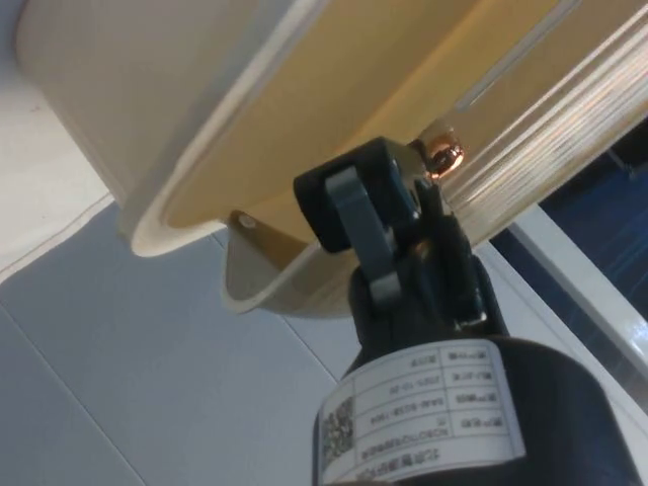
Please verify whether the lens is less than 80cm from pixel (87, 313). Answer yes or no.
no
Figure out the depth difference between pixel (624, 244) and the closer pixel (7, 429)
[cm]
102.5cm
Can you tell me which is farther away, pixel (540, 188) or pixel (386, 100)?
pixel (386, 100)
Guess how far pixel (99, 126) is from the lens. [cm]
31.9cm
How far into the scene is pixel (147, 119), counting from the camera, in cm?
29.4cm
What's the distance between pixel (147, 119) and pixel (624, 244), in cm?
228.7cm
